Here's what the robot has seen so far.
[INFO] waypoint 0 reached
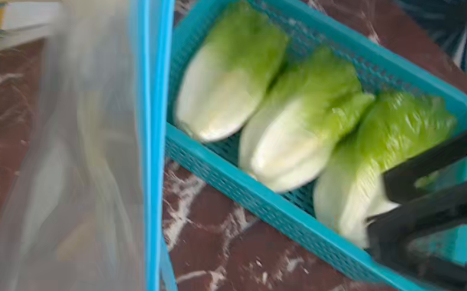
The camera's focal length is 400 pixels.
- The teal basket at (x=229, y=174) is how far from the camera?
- Approx. 0.390 m.
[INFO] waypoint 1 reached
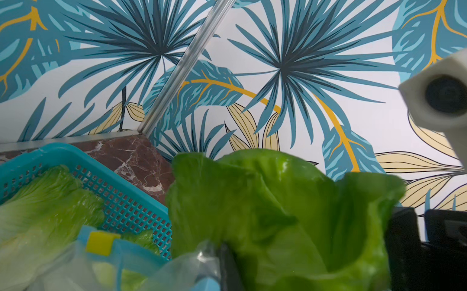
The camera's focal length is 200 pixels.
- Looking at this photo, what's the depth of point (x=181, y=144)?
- Approx. 0.724 m.
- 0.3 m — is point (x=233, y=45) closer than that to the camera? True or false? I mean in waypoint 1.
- False.
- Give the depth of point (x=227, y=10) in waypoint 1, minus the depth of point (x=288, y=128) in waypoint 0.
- 0.149 m.
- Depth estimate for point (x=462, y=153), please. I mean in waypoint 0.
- Approx. 0.217 m.
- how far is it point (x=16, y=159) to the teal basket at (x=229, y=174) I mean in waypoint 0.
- Approx. 0.250 m.
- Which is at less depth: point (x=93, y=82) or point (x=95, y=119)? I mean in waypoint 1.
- Point (x=93, y=82).
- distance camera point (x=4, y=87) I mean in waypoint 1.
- Approx. 0.320 m.
